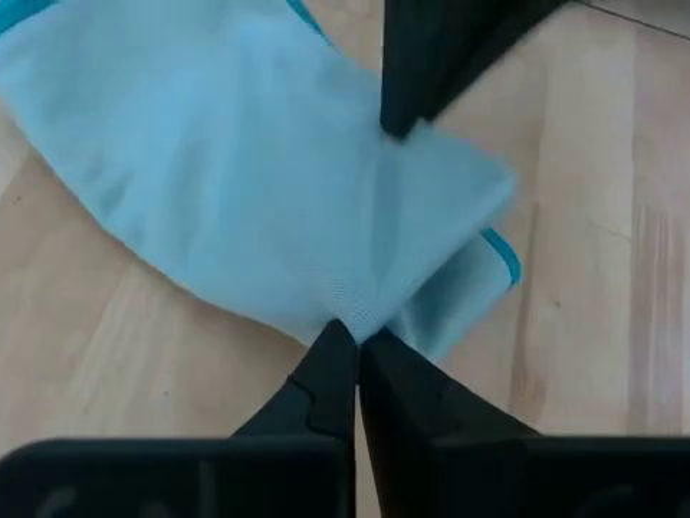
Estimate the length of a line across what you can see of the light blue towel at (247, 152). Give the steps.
True span ≈ 9.6 cm
Edge pixels: (157, 268), (331, 47)
Apparent span = √((331 − 157)² + (268 − 47)²) = 281 px
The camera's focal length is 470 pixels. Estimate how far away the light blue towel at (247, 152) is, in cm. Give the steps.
Depth = focal length × true span ÷ apparent span = 470 × 9.6 ÷ 281 = 16.1 cm
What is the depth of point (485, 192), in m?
0.147
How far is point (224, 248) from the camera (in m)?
0.148
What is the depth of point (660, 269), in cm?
19.5
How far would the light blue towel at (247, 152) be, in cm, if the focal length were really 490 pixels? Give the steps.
Depth = focal length × true span ÷ apparent span = 490 × 9.6 ÷ 281 = 16.7 cm
